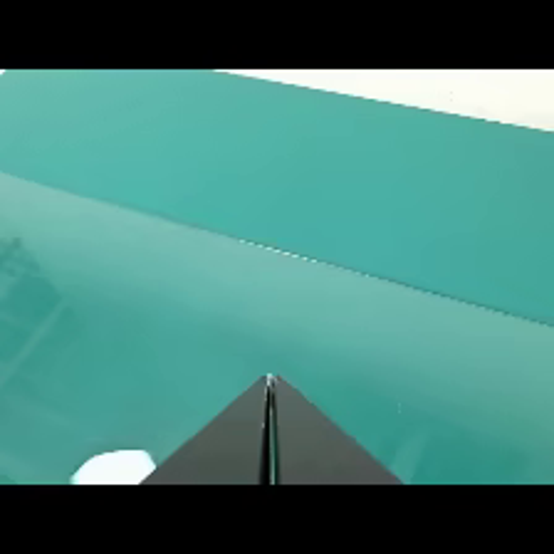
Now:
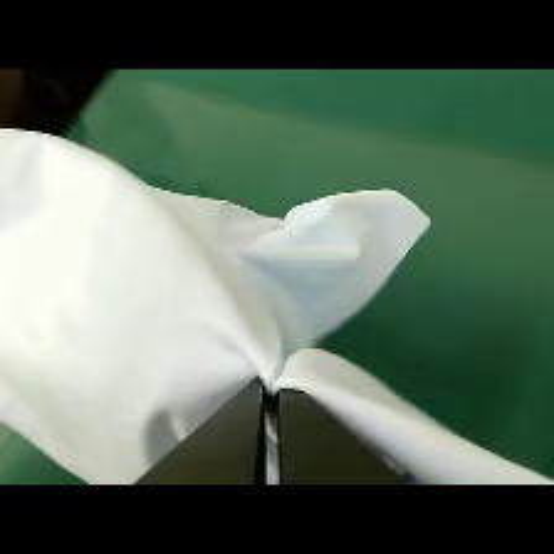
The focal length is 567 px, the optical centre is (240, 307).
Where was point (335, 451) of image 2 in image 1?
on the gripper
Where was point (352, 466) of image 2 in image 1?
on the gripper
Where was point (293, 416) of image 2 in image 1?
on the gripper
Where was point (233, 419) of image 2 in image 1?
on the gripper
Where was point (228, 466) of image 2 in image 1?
on the gripper
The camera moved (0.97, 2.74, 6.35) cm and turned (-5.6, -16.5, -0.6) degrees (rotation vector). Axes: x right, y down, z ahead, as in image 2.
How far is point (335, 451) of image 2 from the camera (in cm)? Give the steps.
Match in image 1: it moves with the camera, so can't triangulate
Depth ~ 11.5 cm
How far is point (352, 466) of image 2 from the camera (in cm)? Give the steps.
Match in image 1: it moves with the camera, so can't triangulate
Depth ~ 10.8 cm
